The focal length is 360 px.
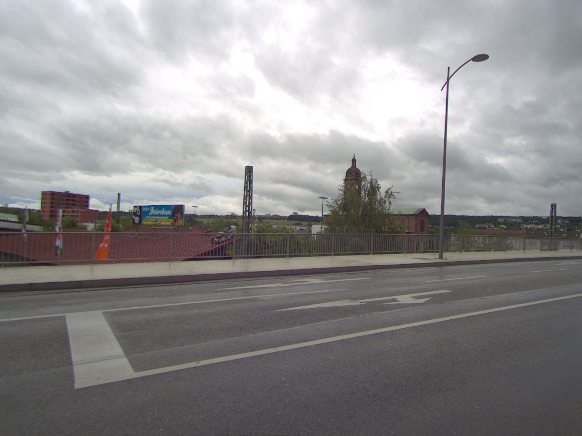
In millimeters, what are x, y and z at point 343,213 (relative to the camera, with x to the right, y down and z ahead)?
(4386, -377, 30625)

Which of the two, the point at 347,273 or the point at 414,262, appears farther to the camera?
the point at 414,262

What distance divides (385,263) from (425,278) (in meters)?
3.87

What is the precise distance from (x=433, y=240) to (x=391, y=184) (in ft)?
24.3

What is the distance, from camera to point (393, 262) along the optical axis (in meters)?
12.2

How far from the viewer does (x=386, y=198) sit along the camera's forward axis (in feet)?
91.1

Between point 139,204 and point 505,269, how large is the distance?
1413 inches

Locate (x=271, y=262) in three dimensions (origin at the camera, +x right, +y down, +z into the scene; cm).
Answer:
(-58, 130, 1087)

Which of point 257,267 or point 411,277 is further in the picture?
point 257,267

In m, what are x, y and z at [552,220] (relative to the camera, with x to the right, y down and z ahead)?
(31.11, 0.31, 44.47)

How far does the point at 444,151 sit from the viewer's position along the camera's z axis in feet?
55.9

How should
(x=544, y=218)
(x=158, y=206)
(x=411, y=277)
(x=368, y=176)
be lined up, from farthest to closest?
(x=544, y=218) → (x=158, y=206) → (x=368, y=176) → (x=411, y=277)

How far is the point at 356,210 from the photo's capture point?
2790cm

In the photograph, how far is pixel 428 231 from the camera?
20.3 metres

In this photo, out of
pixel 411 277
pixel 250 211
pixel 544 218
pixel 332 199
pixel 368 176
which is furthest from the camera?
pixel 544 218

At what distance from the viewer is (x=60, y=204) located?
1096 inches

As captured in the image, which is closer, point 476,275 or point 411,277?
point 411,277

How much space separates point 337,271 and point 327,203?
23607 mm

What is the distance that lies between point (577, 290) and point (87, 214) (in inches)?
500

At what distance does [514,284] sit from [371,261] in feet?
19.3

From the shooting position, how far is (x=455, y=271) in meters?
9.98

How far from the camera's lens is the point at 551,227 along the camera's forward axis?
44.5 m

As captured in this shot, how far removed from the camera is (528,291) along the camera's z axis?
22.0ft
